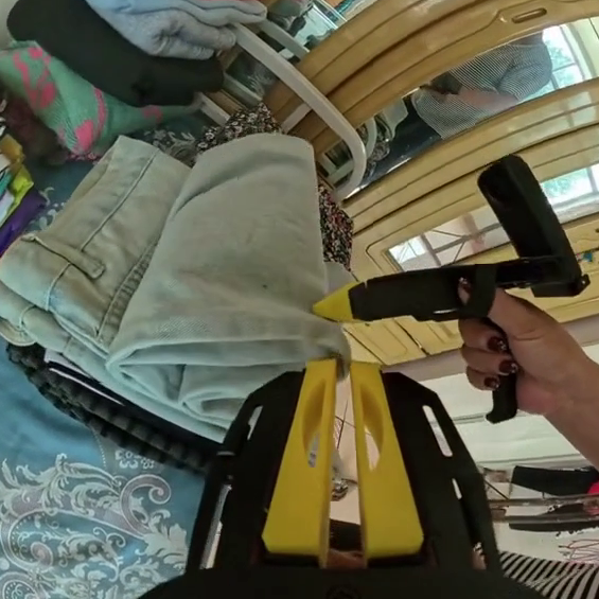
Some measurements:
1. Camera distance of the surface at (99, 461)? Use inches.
About 15.7 inches
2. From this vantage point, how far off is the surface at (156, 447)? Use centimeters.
About 40.8 centimeters
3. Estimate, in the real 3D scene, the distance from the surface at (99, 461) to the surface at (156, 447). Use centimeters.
About 12.4 centimeters
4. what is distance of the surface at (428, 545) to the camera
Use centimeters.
About 4.6 centimeters
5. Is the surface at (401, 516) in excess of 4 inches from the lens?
No
